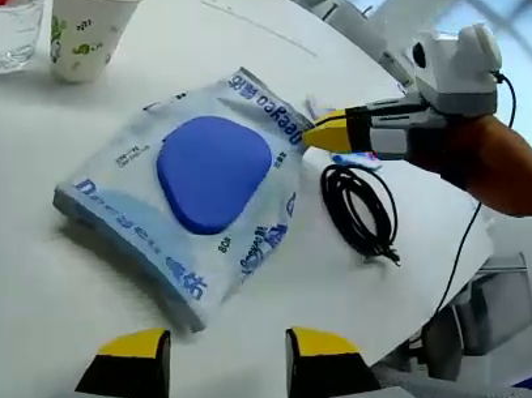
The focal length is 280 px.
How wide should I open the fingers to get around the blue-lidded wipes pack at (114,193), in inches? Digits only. 5
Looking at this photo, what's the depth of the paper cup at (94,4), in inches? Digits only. 5
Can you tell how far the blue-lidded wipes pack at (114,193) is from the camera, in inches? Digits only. 6
